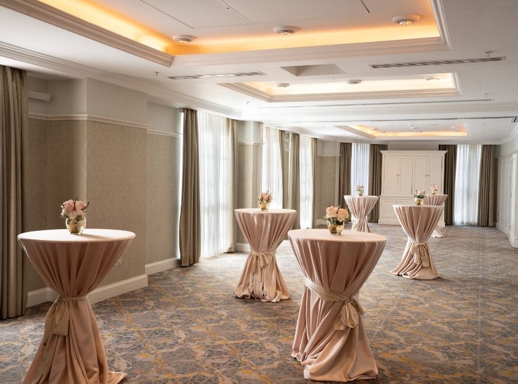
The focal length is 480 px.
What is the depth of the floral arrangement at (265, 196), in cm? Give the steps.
Endpoints: (257, 197), (272, 197)
True span ≈ 19.7 cm
Apparent span = 272 - 257 = 15 px
Distance = focal length × true span / apparent span = 480 × 19.7 / 15 = 630.4 cm
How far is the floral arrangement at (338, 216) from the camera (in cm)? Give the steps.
Endpoints: (324, 218), (350, 218)
True span ≈ 23.6 cm
Apparent span = 350 - 324 = 26 px
Distance = focal length × true span / apparent span = 480 × 23.6 / 26 = 435.7 cm
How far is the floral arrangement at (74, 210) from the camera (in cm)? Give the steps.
Endpoints: (60, 206), (88, 206)
True span ≈ 22.2 cm
Apparent span = 88 - 60 = 28 px
Distance = focal length × true span / apparent span = 480 × 22.2 / 28 = 380.6 cm
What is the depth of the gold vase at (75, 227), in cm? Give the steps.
Endpoints: (65, 224), (86, 224)
True span ≈ 16.6 cm
Apparent span = 86 - 65 = 21 px
Distance = focal length × true span / apparent span = 480 × 16.6 / 21 = 379.4 cm
